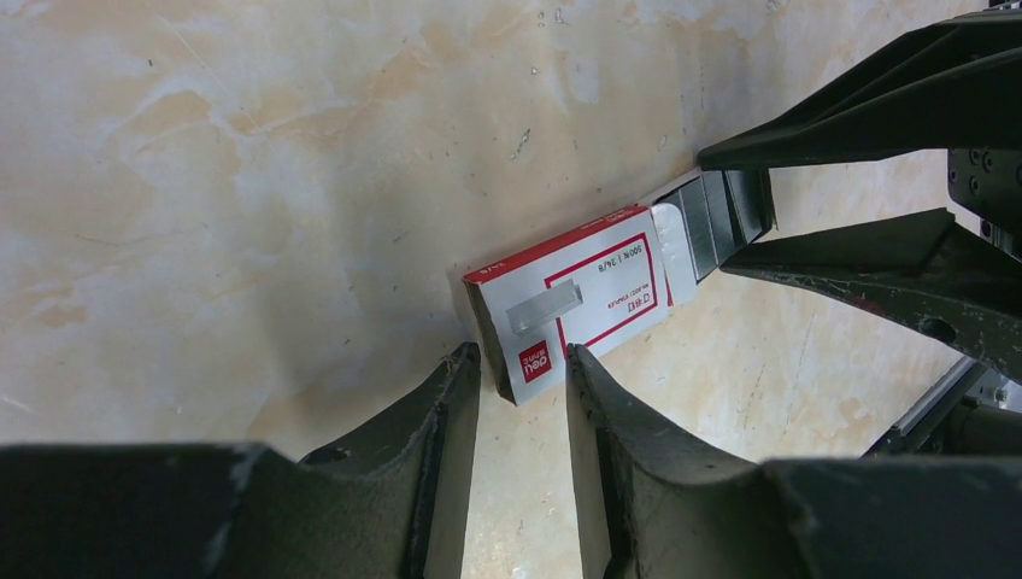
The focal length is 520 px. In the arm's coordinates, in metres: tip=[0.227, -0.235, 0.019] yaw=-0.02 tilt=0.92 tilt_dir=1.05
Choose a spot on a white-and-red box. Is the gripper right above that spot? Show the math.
White-and-red box: pixel (576, 292)
Spot straight below the gripper: (519, 357)
Gap right in the image ≈ 0.020 m
Gap up in the image ≈ 0.017 m
Image right, in the arm's axes = (cos(yaw), sin(yaw)) = (cos(-0.02), sin(-0.02)) = (1.000, -0.020)
Image up, in the arm's axes = (-sin(yaw), cos(yaw)) = (0.020, 1.000)
Move = gap right × image right + gap up × image up = 0.020 × (1.000, -0.020) + 0.017 × (0.020, 1.000) = (0.020, 0.017) m
New position = tip + move = (0.227, -0.235) + (0.020, 0.017) = (0.247, -0.218) m
Distance to move = √(0.020² + 0.017²) = 0.026 m
Lined up (within 0.02 m)? 0.026 ≥ 0.02, so no
